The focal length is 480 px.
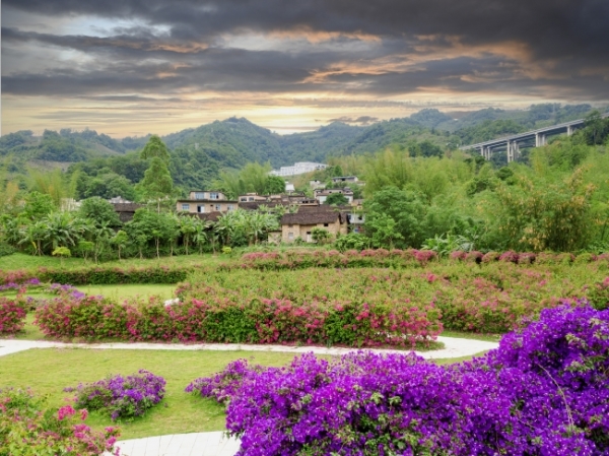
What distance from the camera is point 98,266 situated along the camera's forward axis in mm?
17609

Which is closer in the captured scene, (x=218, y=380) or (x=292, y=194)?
(x=218, y=380)

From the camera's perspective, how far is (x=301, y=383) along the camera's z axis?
3127 mm

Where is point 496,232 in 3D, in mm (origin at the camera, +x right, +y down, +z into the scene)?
(6792, 143, 16891)

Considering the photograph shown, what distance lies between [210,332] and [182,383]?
8.55ft

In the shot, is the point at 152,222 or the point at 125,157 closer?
the point at 152,222

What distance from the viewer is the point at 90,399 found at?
17.4 ft

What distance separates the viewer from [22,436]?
10.8 feet

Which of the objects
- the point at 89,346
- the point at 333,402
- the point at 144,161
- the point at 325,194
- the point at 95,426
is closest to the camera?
the point at 333,402

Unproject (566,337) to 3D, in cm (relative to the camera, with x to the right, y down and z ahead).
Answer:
(176, 74, 321)

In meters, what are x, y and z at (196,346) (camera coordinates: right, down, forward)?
(-1.93, 2.12, 8.53)

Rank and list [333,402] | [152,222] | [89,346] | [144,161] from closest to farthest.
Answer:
[333,402] → [89,346] → [152,222] → [144,161]

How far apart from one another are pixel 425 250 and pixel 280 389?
14.3m

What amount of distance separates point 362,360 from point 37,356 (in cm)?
674

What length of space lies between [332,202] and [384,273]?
1452 inches

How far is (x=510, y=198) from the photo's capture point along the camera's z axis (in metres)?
15.7

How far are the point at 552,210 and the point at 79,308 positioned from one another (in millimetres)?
13700

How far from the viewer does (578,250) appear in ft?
49.8

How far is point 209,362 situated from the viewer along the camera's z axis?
7.37 meters

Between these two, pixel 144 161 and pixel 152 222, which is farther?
pixel 144 161

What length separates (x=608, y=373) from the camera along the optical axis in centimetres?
318

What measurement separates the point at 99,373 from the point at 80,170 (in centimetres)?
6256

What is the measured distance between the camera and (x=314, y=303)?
8.55 metres
